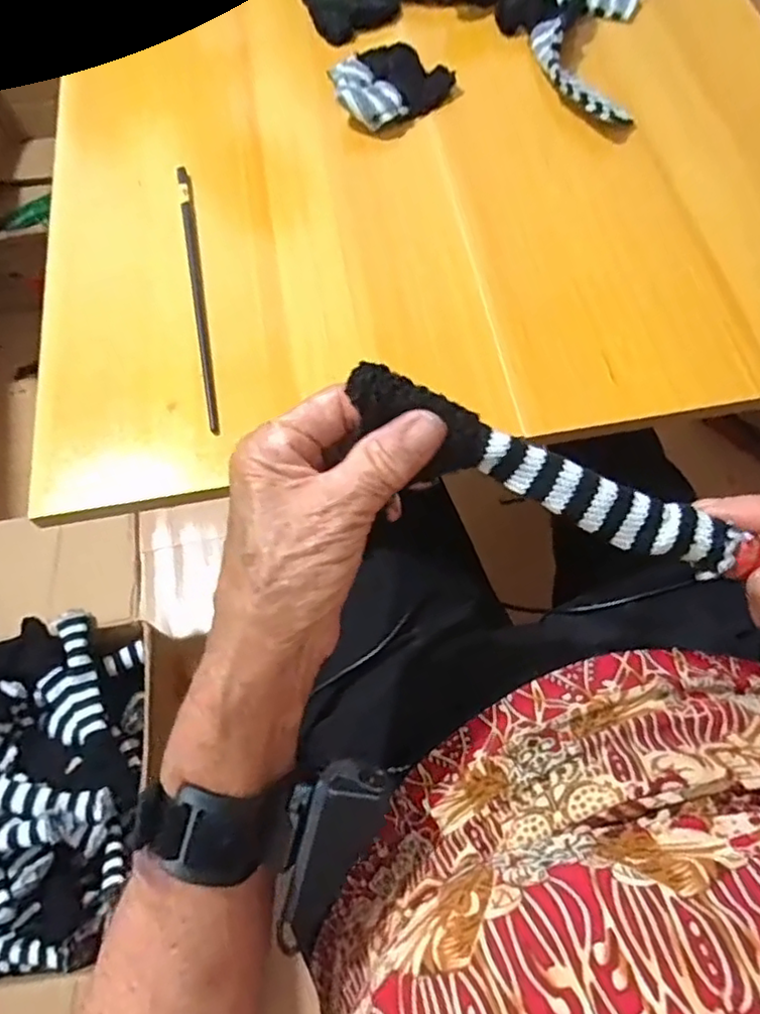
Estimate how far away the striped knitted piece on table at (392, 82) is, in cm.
51.7
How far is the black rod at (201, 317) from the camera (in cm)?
44.2
